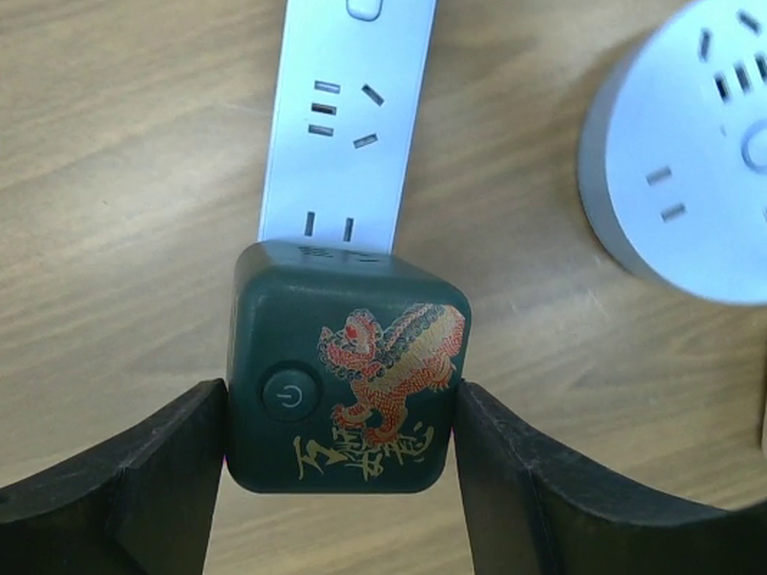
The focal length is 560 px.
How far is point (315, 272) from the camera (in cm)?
13.0
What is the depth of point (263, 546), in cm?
24.5
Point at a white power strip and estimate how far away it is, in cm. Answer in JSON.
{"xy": [349, 115], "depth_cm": 17.4}
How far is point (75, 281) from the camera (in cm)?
21.4
